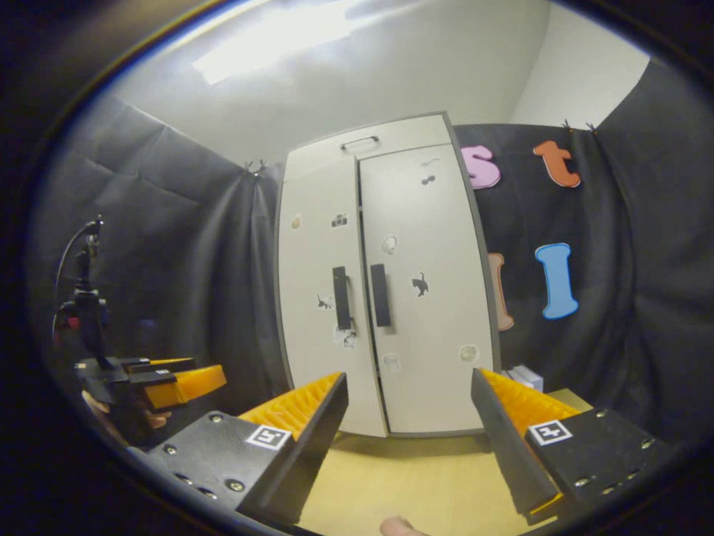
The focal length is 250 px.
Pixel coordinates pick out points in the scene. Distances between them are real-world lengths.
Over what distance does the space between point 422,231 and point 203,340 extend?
3.345 feet

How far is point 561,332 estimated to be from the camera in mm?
660

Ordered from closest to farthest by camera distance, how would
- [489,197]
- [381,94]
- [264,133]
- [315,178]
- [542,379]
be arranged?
[542,379], [315,178], [489,197], [381,94], [264,133]

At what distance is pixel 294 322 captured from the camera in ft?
2.03

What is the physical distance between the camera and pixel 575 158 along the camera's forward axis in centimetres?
65.7

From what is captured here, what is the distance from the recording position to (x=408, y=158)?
0.58 metres

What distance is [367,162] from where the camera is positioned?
62.0 centimetres

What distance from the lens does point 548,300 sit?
696mm

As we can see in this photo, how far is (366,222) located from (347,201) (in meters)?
0.08

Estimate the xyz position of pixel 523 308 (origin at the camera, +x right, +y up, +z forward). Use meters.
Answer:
(0.601, -0.170, 0.731)

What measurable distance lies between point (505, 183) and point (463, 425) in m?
0.96

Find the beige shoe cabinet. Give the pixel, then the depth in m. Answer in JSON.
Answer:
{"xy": [382, 283], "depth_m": 0.540}

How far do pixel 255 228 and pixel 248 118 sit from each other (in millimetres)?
1311

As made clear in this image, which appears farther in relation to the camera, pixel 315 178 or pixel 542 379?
pixel 315 178

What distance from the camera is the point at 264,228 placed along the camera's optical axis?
113.2cm

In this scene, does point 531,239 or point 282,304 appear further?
point 531,239

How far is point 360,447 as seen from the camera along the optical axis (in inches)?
21.56

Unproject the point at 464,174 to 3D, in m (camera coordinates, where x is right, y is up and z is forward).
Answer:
(0.252, 0.263, 0.516)
